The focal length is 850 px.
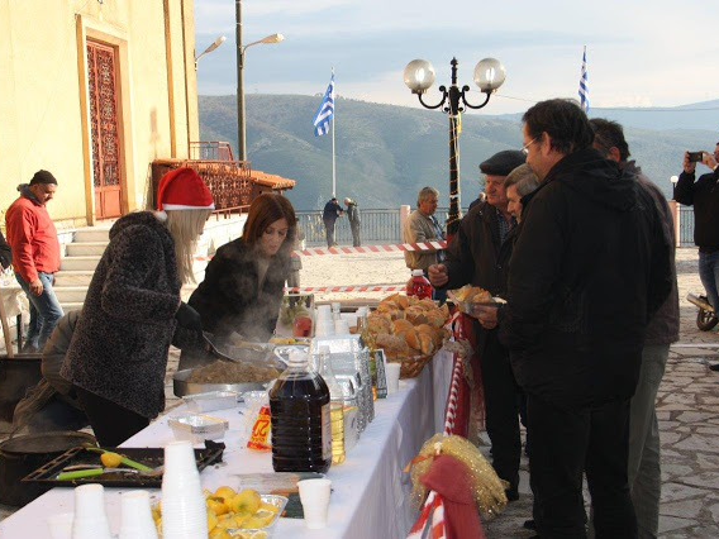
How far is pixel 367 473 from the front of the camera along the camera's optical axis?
2.86m

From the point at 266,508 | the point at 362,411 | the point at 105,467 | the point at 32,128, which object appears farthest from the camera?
the point at 32,128

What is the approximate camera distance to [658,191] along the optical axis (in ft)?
13.6

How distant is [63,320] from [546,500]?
8.86 feet

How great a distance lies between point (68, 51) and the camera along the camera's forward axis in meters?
15.3

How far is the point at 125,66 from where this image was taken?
17934mm

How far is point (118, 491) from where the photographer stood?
2.63 m

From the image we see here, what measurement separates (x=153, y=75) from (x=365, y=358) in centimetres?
1752

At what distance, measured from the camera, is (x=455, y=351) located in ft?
16.4

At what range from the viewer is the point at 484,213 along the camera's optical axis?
5.33 meters

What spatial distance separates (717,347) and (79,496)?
10.1 m

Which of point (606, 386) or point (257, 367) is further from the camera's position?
point (257, 367)

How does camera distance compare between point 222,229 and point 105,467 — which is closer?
point 105,467

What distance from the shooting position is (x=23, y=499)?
4493 millimetres

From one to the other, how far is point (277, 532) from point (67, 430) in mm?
3072

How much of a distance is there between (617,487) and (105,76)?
631 inches

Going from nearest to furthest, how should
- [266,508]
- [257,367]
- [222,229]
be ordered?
[266,508], [257,367], [222,229]

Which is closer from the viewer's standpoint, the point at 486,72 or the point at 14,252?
the point at 14,252

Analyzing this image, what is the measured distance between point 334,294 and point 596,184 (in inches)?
523

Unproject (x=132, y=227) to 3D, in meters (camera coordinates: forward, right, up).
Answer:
(3.59, -0.96, 0.18)

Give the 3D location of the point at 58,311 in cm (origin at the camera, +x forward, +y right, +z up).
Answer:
(920, -326, -46)

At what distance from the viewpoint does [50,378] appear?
4.41m

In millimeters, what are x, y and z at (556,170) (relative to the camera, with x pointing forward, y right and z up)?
(3236, 747, 377)
